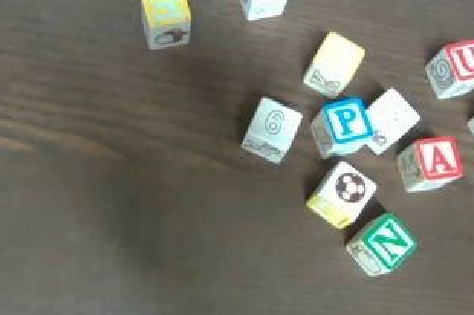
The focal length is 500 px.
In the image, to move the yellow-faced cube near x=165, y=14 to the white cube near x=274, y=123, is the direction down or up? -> down
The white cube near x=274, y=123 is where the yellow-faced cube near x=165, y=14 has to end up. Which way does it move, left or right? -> right
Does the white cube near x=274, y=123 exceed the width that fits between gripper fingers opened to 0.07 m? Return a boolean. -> false
